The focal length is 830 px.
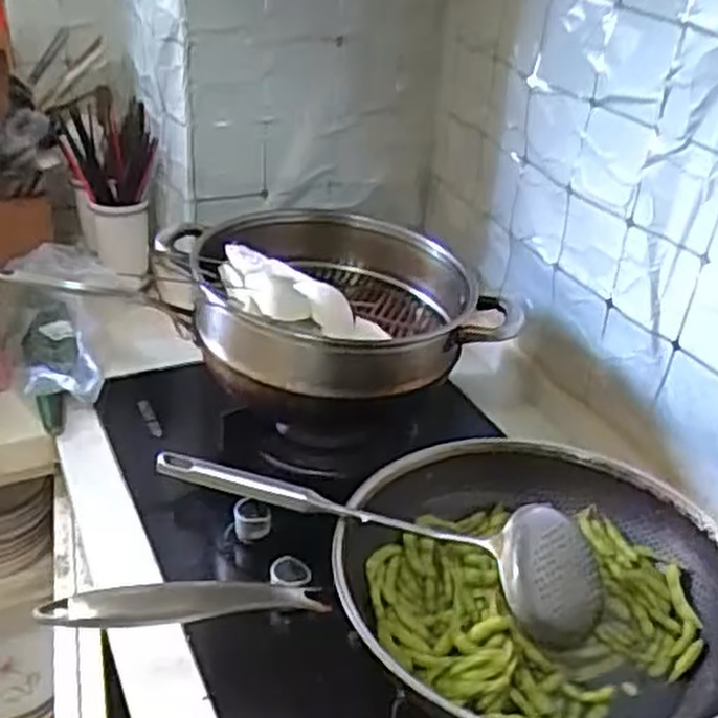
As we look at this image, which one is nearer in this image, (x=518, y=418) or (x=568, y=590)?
(x=568, y=590)

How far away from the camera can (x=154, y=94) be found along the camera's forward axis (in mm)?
1170

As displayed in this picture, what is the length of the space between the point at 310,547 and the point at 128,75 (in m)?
0.891

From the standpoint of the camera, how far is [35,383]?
986 mm

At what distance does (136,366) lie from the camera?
45.43 inches

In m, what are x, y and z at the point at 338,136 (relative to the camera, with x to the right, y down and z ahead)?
(-0.028, -0.311, 1.169)

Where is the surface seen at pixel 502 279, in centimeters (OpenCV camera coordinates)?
(19.6, -10.8, 113.5)

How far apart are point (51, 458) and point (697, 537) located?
71.9 cm

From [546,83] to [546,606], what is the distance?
2.025 feet

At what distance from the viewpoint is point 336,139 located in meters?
1.171

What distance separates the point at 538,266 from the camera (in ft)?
3.473

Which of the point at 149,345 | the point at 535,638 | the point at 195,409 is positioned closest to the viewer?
the point at 535,638

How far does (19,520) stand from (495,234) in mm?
804

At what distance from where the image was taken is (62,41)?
140.7 cm

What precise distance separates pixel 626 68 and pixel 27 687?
1.297 m

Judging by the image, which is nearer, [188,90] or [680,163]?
[680,163]

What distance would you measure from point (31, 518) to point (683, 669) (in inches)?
36.91

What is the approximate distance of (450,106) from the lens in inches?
45.82

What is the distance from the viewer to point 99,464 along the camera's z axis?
974 mm

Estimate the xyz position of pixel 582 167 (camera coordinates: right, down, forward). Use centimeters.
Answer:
(25.7, -22.0, 95.9)

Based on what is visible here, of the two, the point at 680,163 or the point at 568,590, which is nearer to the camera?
the point at 568,590

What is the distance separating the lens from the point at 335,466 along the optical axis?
0.982 m

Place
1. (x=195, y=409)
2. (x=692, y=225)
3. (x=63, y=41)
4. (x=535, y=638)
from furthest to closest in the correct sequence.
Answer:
(x=63, y=41)
(x=195, y=409)
(x=692, y=225)
(x=535, y=638)
